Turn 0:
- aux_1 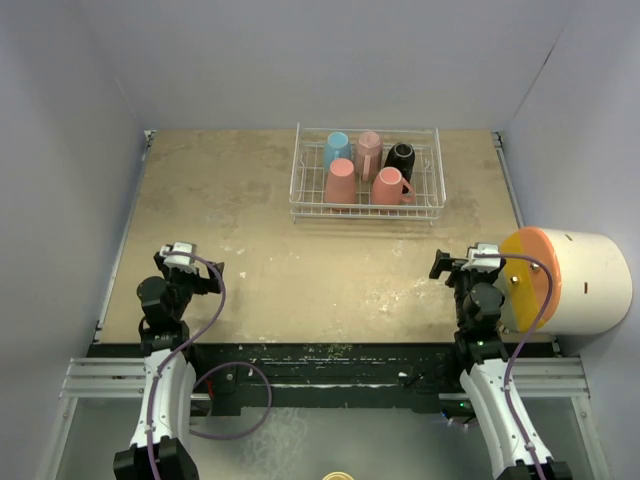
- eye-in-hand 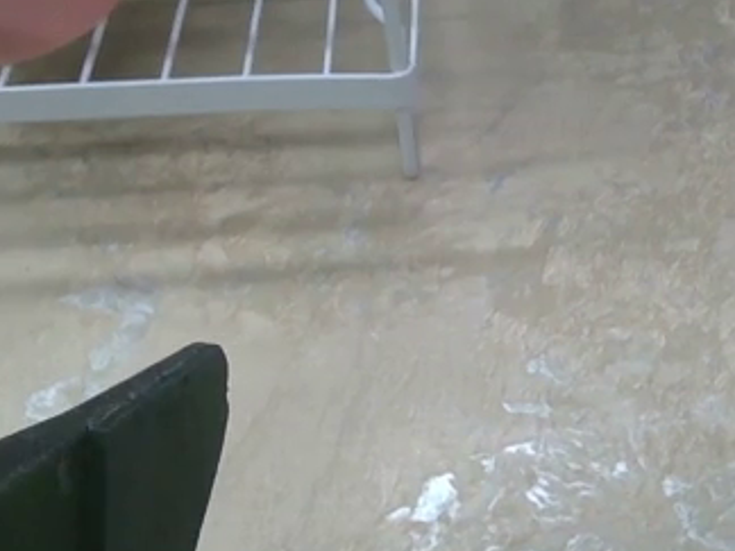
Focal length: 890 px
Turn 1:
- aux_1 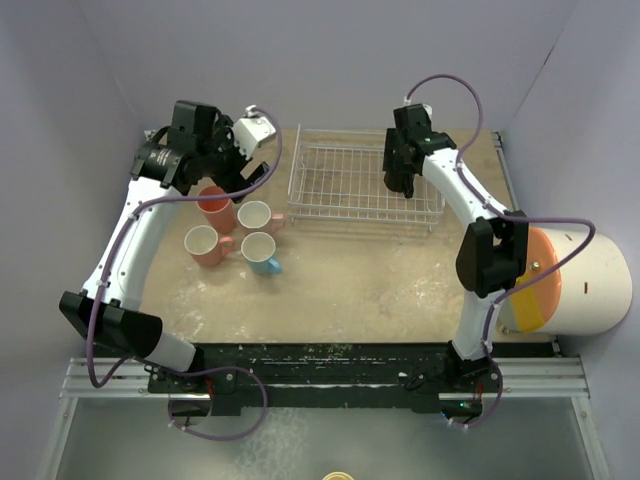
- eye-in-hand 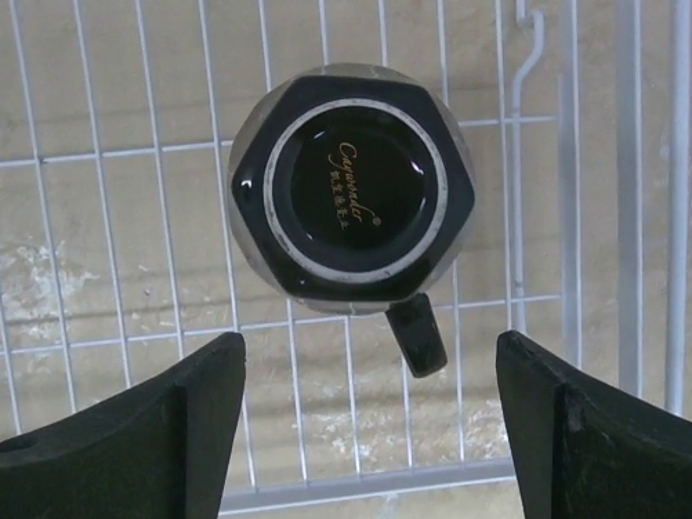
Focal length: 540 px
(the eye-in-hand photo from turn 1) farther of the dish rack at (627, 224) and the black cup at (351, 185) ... the dish rack
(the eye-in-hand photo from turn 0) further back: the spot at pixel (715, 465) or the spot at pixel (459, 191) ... the spot at pixel (459, 191)
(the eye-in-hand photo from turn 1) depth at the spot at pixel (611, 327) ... 12 inches
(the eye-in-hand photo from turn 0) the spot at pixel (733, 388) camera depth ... 10 inches
